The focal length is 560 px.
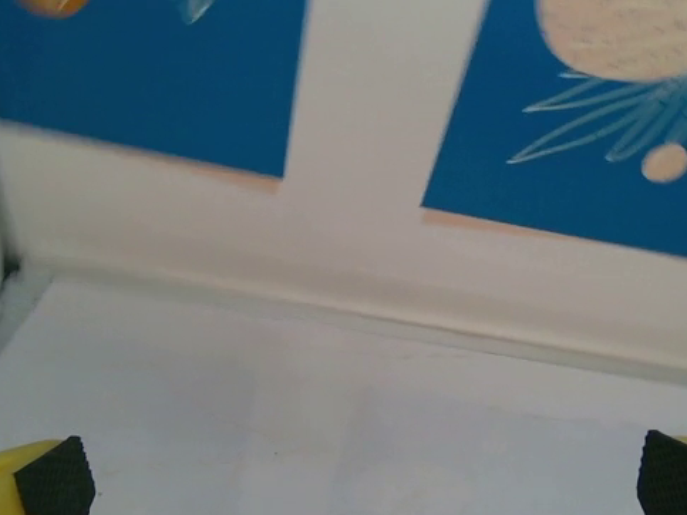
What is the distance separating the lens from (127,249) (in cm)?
54.7

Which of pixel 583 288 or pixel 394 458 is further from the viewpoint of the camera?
pixel 583 288

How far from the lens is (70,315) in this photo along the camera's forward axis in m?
0.50

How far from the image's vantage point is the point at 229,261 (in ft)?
1.79

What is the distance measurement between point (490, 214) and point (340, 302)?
0.17m

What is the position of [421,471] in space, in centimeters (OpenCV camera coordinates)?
(6.2, 16.9, 43.8)

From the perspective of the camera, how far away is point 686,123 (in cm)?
44.0

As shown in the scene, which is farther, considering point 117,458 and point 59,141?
point 59,141

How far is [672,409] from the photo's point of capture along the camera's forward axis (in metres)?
0.54

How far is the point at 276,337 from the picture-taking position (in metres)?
0.52

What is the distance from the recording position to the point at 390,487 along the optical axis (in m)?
0.42

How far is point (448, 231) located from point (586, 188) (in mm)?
124

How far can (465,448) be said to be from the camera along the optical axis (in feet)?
1.52

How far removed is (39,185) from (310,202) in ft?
0.82

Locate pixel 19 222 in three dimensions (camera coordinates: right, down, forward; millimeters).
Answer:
(-312, -33, 538)

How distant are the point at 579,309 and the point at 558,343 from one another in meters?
0.04

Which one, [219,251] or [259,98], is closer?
[259,98]

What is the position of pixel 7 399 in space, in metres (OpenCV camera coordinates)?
(-0.255, 0.108, 0.425)

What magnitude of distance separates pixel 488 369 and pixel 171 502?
1.007 feet

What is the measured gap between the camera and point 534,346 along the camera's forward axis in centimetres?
57.4

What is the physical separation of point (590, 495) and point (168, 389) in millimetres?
355
